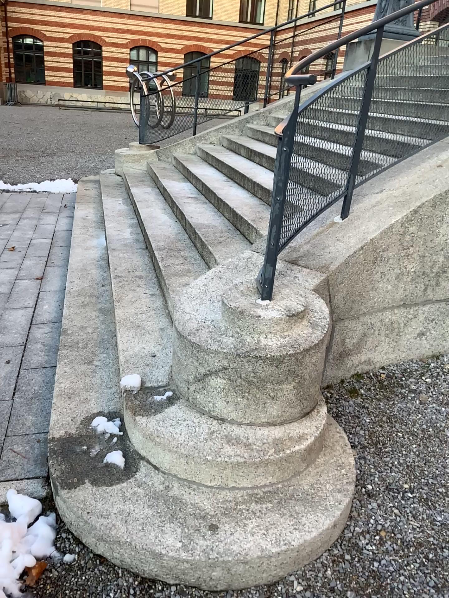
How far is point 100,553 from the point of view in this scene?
1770 mm

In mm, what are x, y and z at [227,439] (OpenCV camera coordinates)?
(13, 575, 1937)

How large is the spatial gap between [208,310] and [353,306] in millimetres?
967

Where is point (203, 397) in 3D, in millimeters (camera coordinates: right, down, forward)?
(-84, 439, 2074)

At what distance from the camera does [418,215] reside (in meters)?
2.78

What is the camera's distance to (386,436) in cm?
246

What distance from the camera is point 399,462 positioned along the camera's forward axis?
2.30 meters

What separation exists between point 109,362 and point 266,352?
3.60 feet

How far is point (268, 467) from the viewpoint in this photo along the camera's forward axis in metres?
1.90

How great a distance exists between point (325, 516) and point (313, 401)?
48 cm

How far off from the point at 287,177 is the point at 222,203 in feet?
6.28

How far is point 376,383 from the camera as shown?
290cm

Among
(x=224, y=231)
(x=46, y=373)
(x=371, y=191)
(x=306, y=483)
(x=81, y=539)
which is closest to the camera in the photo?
(x=81, y=539)

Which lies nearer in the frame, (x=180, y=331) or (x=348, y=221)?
(x=180, y=331)

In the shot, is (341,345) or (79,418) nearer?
(79,418)

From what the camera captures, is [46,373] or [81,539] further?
[46,373]

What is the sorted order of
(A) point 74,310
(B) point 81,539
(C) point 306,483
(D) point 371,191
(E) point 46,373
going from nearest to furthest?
(B) point 81,539, (C) point 306,483, (E) point 46,373, (D) point 371,191, (A) point 74,310

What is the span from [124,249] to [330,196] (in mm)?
1998

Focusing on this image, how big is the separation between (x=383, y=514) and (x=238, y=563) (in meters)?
0.70

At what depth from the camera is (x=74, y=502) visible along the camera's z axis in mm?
1838

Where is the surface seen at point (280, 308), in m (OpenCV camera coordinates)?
(0.24, 0.07, 2.06)

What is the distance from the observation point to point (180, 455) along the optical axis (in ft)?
6.22

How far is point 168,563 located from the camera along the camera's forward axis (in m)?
1.66
